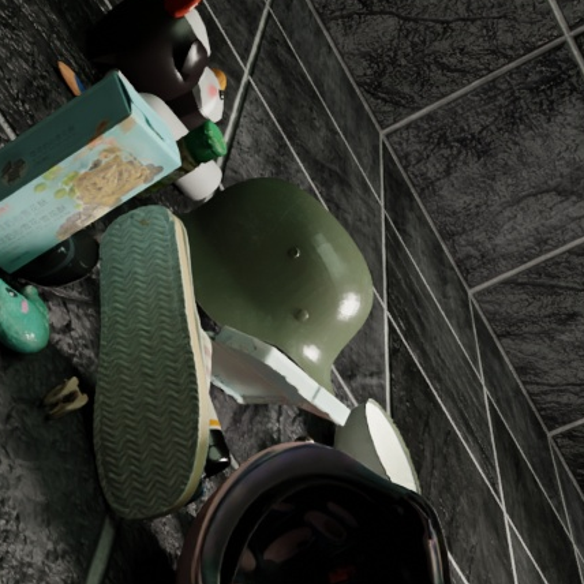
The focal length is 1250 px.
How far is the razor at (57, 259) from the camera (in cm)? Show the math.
Edge pixels: (17, 279), (93, 232)
True span across the line of sight ≈ 7.6 cm
Apparent span = sqrt((93 - 17)^2 + (279 - 232)^2) = 89 px
Distance = focal length * true span / apparent span = 1250 * 7.6 / 89 = 106.7 cm
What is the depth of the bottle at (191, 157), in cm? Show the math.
Edge pixels: (144, 189), (224, 136)
True span across the line of sight ≈ 10.2 cm
Apparent span = sqrt((224 - 144)^2 + (189 - 136)^2) = 96 px
Distance = focal length * true span / apparent span = 1250 * 10.2 / 96 = 132.8 cm
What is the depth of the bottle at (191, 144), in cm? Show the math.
Edge pixels: (206, 68), (201, 202)
True span across the line of sight ≈ 15.4 cm
Apparent span = sqrt((206 - 201)^2 + (202 - 68)^2) = 134 px
Distance = focal length * true span / apparent span = 1250 * 15.4 / 134 = 143.7 cm
